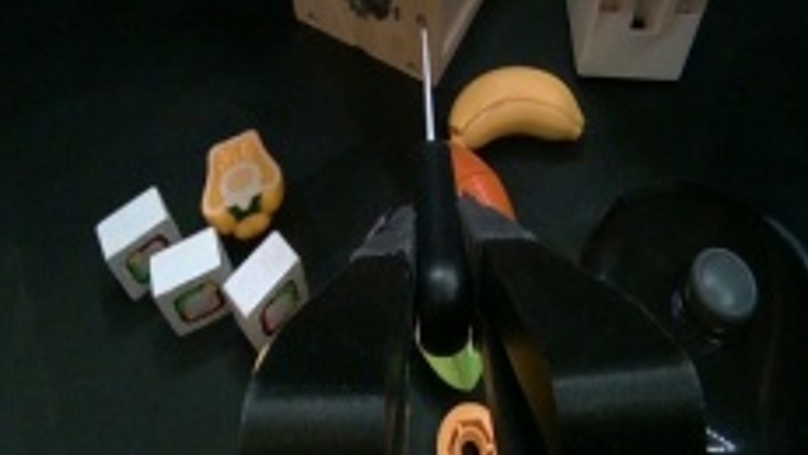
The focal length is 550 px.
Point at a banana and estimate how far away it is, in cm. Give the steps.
Pixel: (512, 99)
Edge pixels: (451, 112), (576, 99)
Size in the image = √((576 - 451)² + (112 - 99)²) = 126 px
Actual size ≈ 8.1 cm
Distance from the camera = focal length · actual size / size in the image = 550 · 8.1 / 126 = 35.4 cm
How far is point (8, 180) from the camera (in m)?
0.38
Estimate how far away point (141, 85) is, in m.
0.42
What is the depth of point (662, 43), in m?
0.36
